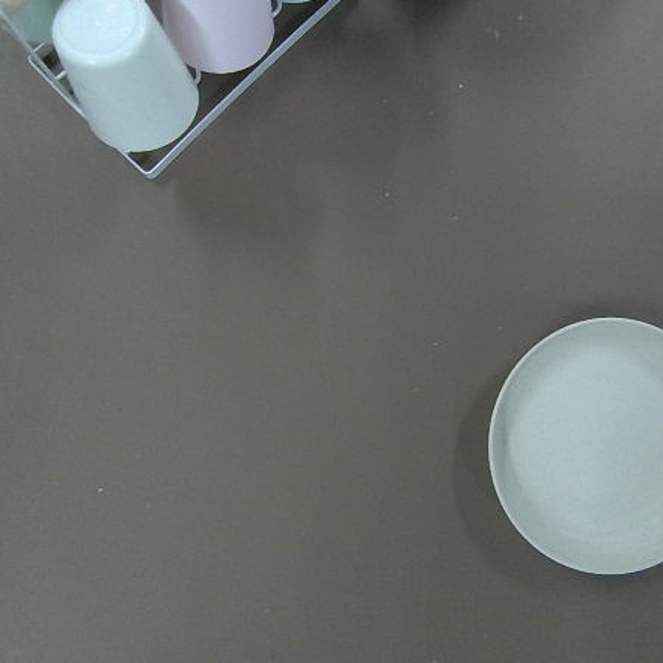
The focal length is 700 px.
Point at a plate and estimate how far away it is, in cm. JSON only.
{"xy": [609, 439], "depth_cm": 53.6}
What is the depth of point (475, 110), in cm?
57.5
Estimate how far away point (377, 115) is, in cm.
56.6
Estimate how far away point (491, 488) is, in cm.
53.6
